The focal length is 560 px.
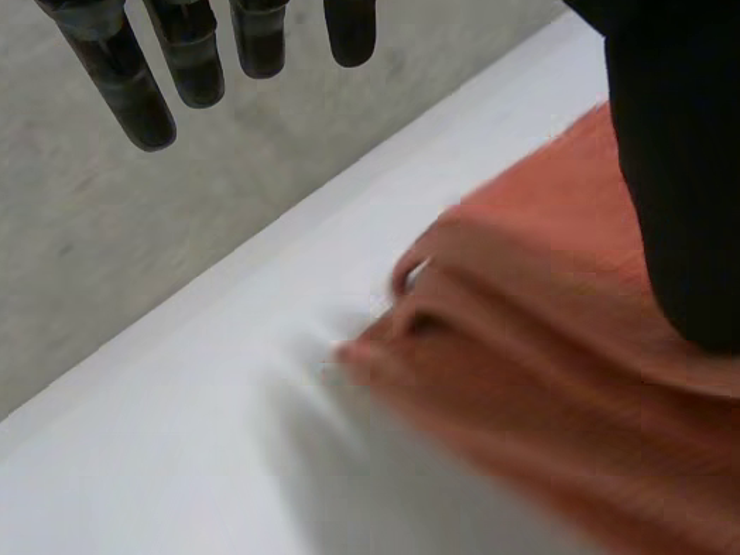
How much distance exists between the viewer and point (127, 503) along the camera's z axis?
25.6 centimetres

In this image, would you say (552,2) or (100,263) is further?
(552,2)

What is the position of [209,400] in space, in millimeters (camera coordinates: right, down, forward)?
(-88, 68, 305)

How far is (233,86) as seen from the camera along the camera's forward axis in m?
0.592

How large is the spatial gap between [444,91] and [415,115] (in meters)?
0.051

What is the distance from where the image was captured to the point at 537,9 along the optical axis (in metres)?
0.732

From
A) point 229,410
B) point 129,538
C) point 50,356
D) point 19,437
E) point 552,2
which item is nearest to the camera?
point 129,538

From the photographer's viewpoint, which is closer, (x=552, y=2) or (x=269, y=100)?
(x=269, y=100)

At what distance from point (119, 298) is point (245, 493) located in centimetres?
41.6

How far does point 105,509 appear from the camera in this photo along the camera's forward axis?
0.262 meters

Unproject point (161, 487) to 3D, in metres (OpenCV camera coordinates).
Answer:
(-0.095, 0.096, 0.252)

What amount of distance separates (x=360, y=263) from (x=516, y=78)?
0.348 metres

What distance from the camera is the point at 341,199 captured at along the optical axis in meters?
0.530

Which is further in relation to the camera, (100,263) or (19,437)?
(100,263)

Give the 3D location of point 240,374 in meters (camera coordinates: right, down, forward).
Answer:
(-0.073, 0.055, 0.313)

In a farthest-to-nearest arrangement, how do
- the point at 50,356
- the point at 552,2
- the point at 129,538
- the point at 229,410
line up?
the point at 552,2
the point at 50,356
the point at 229,410
the point at 129,538

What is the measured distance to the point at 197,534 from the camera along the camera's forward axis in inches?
8.46

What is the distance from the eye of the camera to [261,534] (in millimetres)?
201

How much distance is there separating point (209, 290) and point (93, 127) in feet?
0.674

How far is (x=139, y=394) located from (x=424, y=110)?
0.481 m

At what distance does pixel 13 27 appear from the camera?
508 millimetres

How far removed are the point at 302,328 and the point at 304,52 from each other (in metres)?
0.408

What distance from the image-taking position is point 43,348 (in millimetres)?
554
